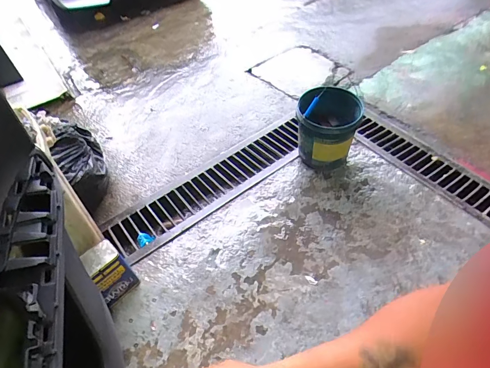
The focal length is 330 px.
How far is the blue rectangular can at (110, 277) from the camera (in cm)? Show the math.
Opposite edges: (92, 247), (124, 295)
Real size ≈ 23.0 cm
Size in the image = √((124 - 92)² + (295 - 247)²) = 58 px
Depth = focal length × real size / size in the image = 330 × 23.0 / 58 = 130.9 cm
